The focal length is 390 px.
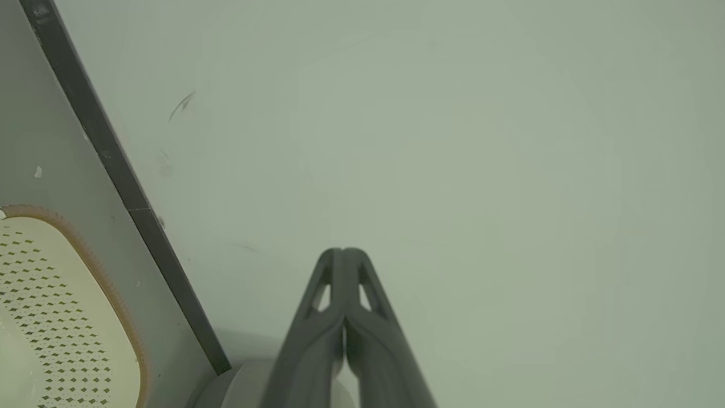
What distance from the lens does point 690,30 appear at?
447 mm

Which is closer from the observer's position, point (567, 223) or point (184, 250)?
point (567, 223)

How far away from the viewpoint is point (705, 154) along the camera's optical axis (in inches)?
20.86

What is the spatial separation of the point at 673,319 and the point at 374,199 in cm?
57.1

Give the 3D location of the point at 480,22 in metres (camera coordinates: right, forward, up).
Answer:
(0.141, 0.475, 0.215)

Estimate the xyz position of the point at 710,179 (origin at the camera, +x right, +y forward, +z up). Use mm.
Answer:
(481, 549, 33)

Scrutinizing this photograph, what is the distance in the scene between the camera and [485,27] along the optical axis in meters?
0.476

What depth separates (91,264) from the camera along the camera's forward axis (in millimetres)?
413

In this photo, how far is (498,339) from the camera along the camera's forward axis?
0.741 meters

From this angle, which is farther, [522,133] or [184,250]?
[184,250]

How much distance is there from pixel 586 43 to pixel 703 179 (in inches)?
10.74

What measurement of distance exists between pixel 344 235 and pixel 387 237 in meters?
0.073

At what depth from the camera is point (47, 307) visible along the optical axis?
43.9 centimetres

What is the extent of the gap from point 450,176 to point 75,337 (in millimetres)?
536

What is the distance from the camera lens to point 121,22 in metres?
0.510

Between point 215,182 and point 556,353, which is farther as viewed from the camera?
point 556,353

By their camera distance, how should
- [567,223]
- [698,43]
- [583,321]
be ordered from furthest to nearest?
[583,321]
[567,223]
[698,43]

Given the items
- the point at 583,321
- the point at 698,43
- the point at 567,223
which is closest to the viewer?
the point at 698,43

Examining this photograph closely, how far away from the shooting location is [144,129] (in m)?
0.597

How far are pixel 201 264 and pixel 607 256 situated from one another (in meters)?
0.708

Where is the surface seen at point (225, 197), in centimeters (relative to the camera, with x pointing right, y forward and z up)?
(-22.8, 65.6, 1.0)

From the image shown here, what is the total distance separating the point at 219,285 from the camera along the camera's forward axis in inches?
30.53

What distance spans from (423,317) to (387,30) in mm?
516
